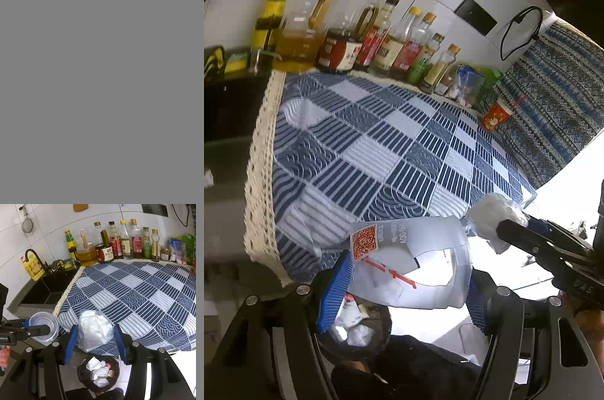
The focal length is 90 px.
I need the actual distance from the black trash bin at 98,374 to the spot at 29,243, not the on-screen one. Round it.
119cm

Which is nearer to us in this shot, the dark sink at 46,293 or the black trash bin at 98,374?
the black trash bin

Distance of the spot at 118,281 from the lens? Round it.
38cm

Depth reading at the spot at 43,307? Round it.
39cm

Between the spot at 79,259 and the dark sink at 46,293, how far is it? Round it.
45cm

